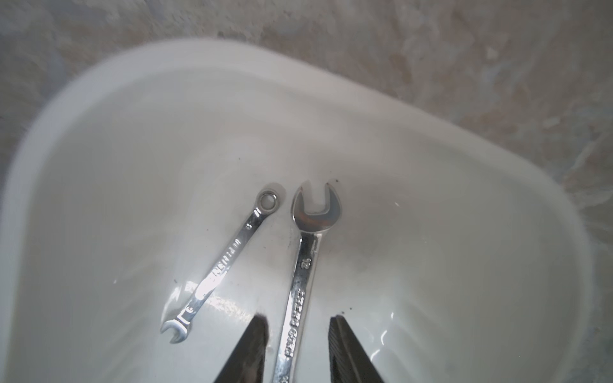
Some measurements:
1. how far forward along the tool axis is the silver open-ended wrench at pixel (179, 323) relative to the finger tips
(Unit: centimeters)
1.5 cm.
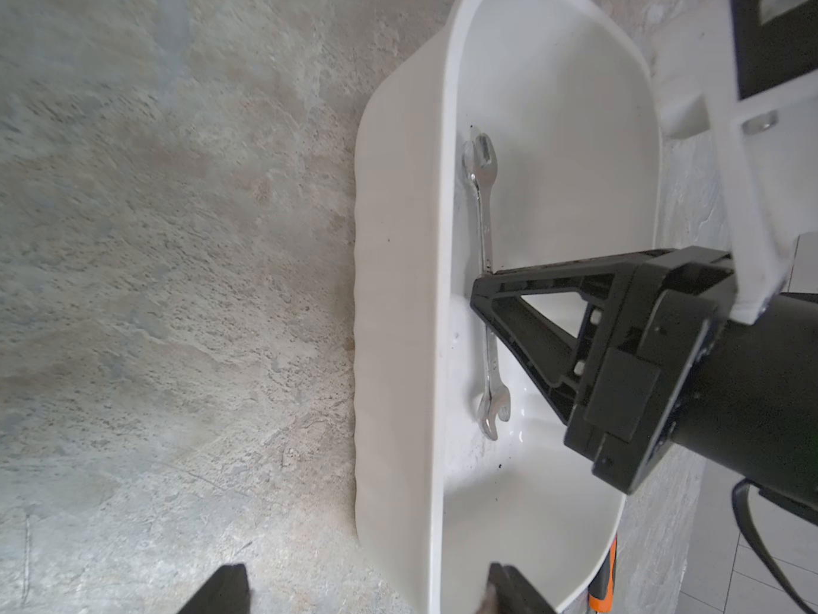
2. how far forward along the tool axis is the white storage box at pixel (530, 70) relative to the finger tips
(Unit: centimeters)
14.3 cm.
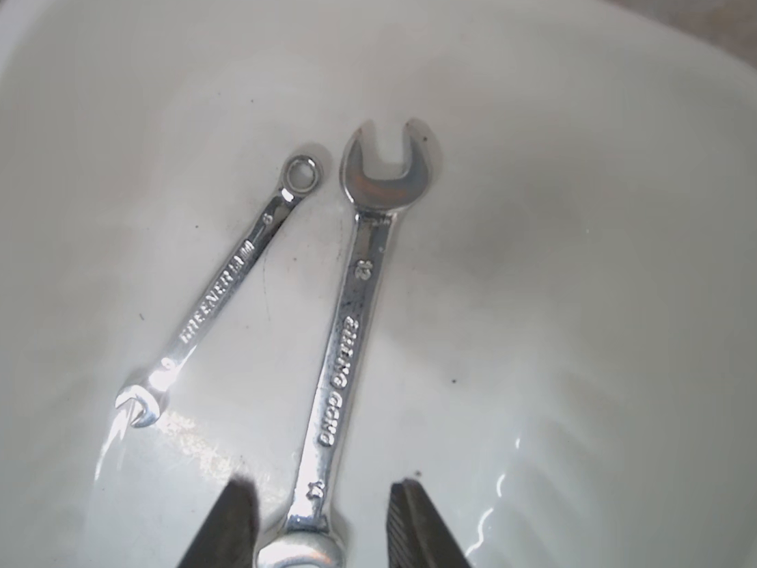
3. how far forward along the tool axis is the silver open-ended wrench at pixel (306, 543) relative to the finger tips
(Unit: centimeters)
3.4 cm.
